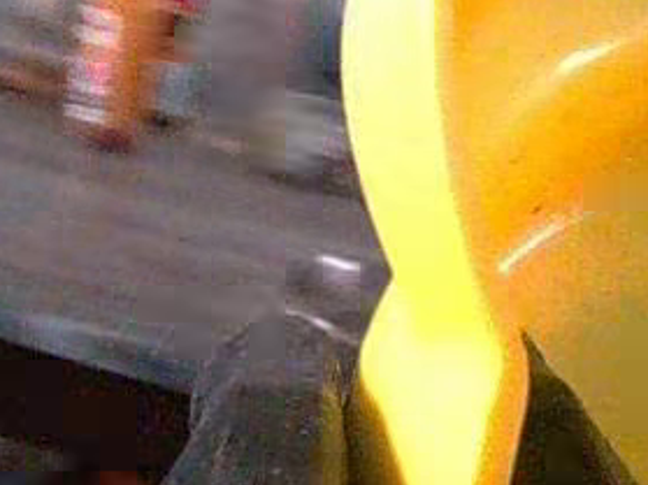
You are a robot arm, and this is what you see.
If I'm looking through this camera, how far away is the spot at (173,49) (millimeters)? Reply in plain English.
The camera sees the spot at (173,49) at a depth of 896 mm.
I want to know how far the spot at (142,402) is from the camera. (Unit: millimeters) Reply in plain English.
Along the camera's viewing axis, the spot at (142,402) is 446 mm out.
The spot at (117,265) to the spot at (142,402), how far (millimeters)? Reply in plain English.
Measured in 3D, the distance from the spot at (117,265) to the spot at (142,402) is 113 mm.
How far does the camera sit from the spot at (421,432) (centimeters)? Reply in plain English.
Seen from the camera, the spot at (421,432) lies at a depth of 6.5 cm.
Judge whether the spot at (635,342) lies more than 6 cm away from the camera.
yes
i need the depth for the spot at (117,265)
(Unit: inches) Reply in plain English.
The spot at (117,265) sits 21.0 in from the camera.
